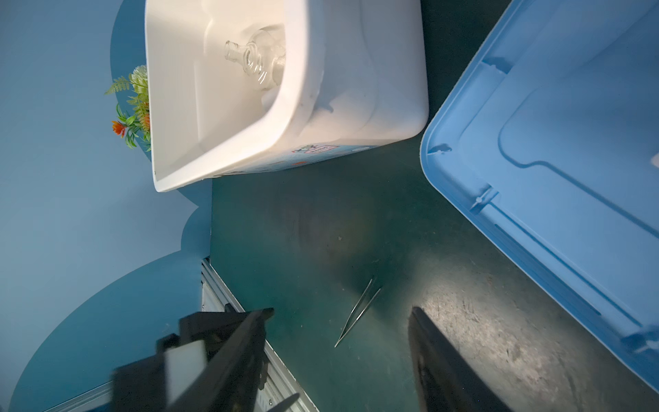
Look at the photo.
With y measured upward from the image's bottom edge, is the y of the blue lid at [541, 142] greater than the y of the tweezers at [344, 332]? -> yes
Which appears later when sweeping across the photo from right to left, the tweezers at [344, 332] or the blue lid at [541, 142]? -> the tweezers
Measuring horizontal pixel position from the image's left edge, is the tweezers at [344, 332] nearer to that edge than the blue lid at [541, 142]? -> yes
